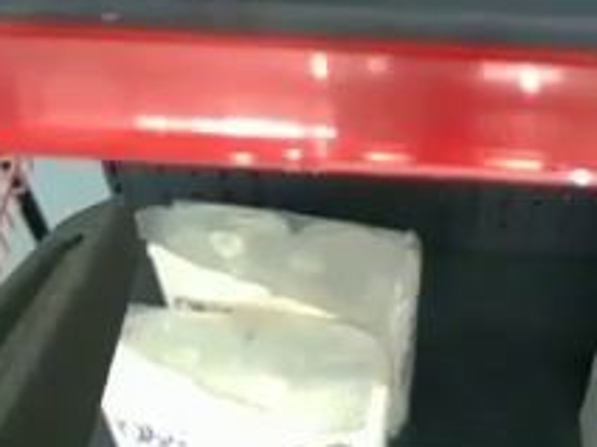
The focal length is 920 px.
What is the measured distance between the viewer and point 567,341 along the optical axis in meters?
0.692

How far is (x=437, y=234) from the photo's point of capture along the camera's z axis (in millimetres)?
748

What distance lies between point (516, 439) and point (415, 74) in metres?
0.440

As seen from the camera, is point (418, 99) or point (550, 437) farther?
point (550, 437)

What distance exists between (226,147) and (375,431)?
27.3 cm

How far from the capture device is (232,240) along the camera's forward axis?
1.834ft

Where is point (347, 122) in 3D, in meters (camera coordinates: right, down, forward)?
(0.015, -0.029, 0.274)

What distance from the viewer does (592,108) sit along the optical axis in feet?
0.861

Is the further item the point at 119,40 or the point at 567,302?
the point at 567,302

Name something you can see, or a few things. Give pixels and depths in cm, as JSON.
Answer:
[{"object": "shelf", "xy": [359, 77], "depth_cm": 26.9}]

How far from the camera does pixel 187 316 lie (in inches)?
21.31

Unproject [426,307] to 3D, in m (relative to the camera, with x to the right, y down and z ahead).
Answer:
(0.103, 0.067, 0.724)

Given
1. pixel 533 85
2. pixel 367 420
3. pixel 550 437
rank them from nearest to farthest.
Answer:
pixel 533 85 → pixel 367 420 → pixel 550 437

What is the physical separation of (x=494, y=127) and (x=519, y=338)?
1.507 ft

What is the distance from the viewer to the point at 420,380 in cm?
68.1

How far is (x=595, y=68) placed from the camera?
260 millimetres

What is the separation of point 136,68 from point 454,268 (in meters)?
0.506

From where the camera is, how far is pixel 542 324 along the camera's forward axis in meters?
0.703
